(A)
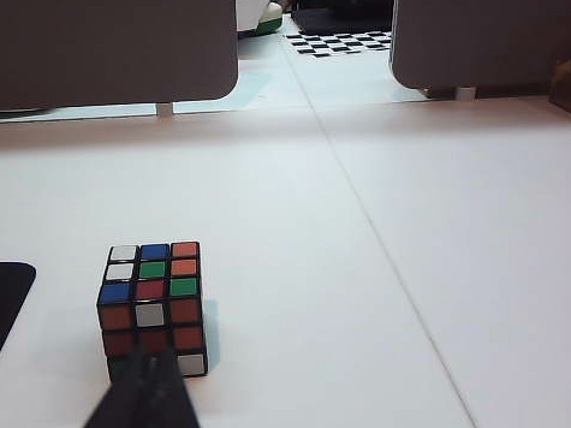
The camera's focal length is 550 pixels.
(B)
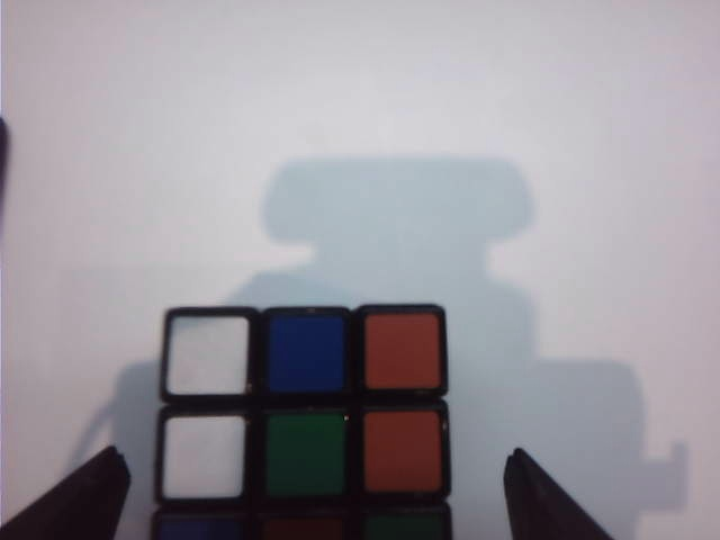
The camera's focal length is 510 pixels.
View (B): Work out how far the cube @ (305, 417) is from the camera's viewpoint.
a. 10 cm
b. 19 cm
a. 10 cm
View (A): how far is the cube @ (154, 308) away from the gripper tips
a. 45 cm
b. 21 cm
b. 21 cm
